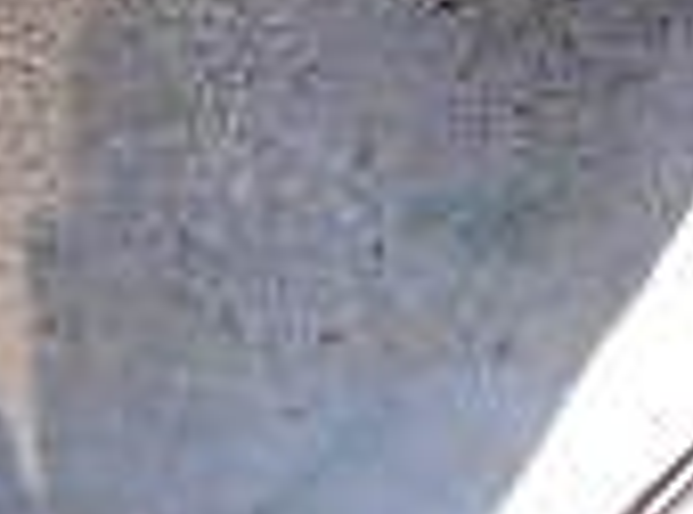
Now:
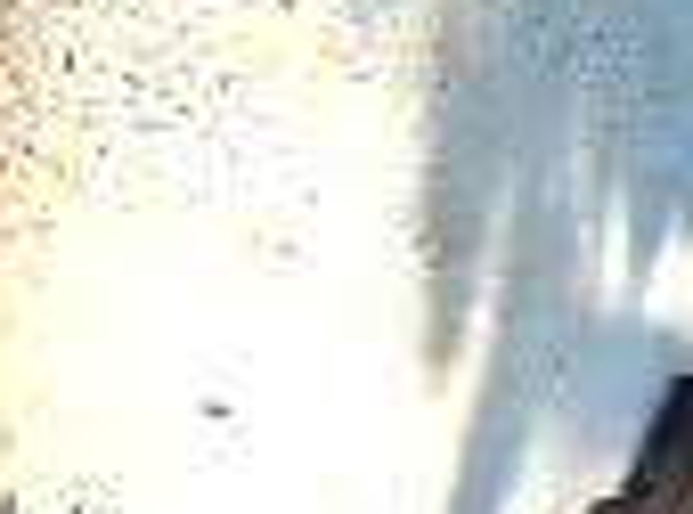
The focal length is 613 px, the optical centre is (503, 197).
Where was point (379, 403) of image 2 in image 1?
out of view
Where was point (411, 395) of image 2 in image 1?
out of view
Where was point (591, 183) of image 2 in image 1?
out of view
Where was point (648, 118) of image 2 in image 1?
out of view
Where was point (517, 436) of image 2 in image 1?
out of view
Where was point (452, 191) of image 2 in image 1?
out of view
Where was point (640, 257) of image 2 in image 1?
out of view
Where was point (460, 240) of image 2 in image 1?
out of view
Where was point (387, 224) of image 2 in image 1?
out of view
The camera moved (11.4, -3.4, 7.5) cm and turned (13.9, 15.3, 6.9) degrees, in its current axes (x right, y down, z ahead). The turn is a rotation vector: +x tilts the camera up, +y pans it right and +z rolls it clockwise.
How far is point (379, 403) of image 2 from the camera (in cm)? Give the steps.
Match in image 1: out of view, so can't triangulate
Estimated depth ~ 15.4 cm
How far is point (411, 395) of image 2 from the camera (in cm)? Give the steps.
Match in image 1: out of view, so can't triangulate
Estimated depth ~ 16.1 cm
